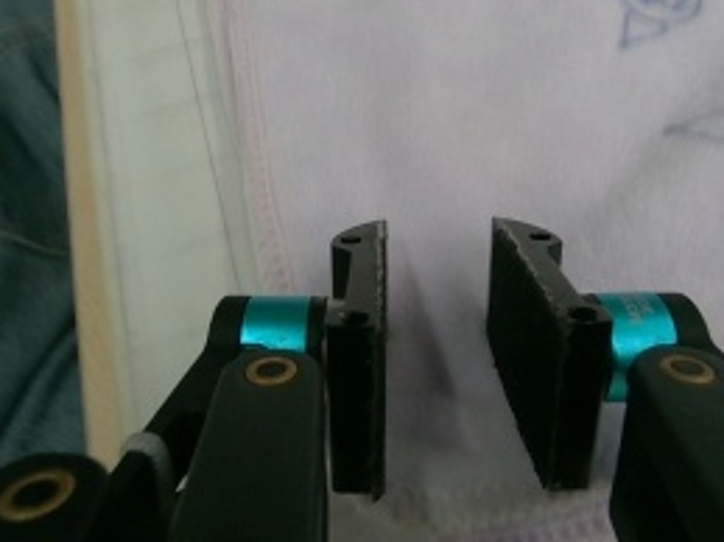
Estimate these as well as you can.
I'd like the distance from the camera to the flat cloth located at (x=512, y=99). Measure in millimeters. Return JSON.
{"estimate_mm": 157}
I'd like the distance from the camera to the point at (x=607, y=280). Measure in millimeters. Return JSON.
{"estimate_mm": 128}
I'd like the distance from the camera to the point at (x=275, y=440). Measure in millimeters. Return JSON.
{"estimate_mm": 60}
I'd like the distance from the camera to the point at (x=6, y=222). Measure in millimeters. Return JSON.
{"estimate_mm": 233}
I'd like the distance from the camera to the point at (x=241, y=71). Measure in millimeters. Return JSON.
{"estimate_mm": 153}
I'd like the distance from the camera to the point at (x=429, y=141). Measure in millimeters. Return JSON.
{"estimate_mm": 150}
